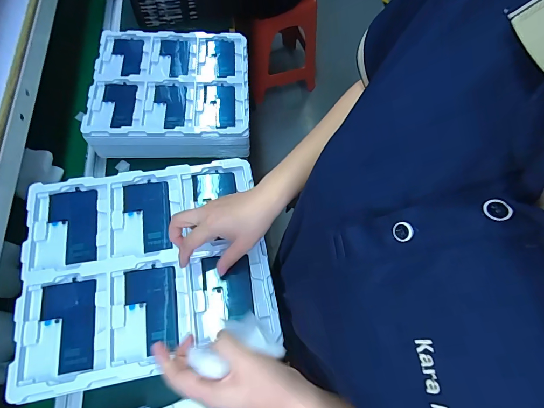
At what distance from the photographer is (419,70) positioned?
204 millimetres

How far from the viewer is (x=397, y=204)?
19.6 centimetres

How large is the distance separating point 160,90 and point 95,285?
0.426 m

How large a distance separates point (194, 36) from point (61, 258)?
1.814 feet

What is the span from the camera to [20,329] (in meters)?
0.390

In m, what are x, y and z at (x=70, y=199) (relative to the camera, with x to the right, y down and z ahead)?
(-0.296, -0.006, 0.468)

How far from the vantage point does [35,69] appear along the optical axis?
0.566 metres

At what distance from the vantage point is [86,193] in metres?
0.470

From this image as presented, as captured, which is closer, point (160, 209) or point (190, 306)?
point (190, 306)

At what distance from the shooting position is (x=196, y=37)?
28.57 inches

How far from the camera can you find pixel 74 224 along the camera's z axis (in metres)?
0.454

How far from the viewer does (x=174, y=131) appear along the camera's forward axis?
2.059 feet

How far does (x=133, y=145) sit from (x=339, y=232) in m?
0.543

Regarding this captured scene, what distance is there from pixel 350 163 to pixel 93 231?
38.4 centimetres

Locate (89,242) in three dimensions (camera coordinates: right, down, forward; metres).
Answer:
(-0.253, 0.053, 0.442)

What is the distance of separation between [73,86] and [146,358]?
3.464 feet

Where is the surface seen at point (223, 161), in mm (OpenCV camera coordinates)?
(-76, -67, 502)

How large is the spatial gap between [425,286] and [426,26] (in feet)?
0.546

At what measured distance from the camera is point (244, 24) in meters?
1.202

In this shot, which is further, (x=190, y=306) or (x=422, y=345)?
(x=190, y=306)

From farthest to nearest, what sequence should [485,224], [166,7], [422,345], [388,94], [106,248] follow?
1. [166,7]
2. [106,248]
3. [388,94]
4. [422,345]
5. [485,224]

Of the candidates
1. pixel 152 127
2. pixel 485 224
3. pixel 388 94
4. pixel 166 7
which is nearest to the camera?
pixel 485 224

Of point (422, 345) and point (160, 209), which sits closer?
point (422, 345)
